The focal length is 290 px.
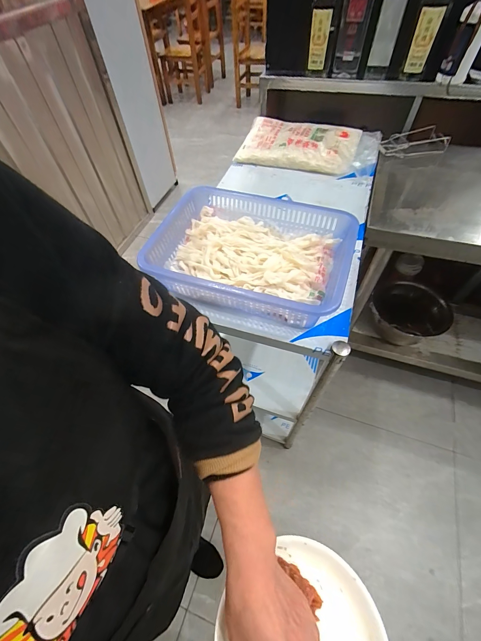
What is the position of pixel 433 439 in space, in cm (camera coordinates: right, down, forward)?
(78.1, 48.6, 116.5)

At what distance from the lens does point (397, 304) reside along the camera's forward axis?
1.277 metres

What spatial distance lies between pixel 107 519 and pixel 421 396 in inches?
55.25

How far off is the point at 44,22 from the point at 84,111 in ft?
1.016

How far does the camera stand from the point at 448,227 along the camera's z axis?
0.724m

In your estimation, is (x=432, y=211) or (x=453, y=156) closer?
(x=432, y=211)

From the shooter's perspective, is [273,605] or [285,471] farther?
[285,471]

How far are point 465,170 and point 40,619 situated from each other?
125.2cm

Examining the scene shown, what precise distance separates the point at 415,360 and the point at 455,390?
27.4 centimetres

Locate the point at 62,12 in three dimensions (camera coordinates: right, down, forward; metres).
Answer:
(-0.792, -1.358, 1.301)

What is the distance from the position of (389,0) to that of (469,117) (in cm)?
41.9

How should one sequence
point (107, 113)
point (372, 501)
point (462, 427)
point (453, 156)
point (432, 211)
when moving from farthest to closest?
point (107, 113)
point (462, 427)
point (372, 501)
point (453, 156)
point (432, 211)

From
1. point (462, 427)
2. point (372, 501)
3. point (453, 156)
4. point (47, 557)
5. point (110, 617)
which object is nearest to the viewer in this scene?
point (47, 557)

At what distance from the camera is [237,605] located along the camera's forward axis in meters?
0.254

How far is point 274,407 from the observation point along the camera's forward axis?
875mm

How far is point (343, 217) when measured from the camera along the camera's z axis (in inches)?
24.63

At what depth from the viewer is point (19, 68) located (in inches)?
52.61

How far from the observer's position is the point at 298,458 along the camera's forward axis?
1.125 metres

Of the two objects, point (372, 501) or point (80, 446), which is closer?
point (80, 446)

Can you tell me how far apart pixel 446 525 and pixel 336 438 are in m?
0.442

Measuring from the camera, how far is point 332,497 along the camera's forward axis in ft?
3.452

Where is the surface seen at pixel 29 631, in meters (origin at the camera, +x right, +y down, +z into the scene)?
(-0.109, 0.161, 0.136)

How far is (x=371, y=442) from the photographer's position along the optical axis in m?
1.164
